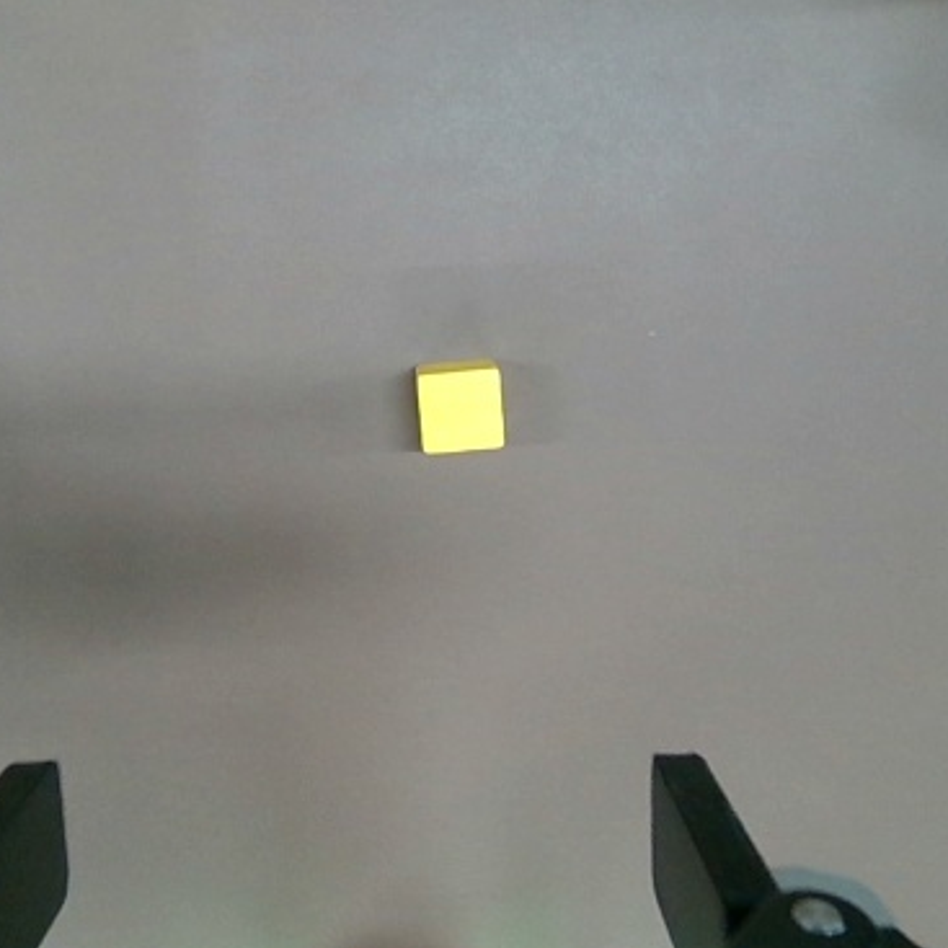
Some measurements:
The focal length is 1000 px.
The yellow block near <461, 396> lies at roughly 60.0 cm from the camera.
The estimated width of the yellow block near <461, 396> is 5.1 cm.
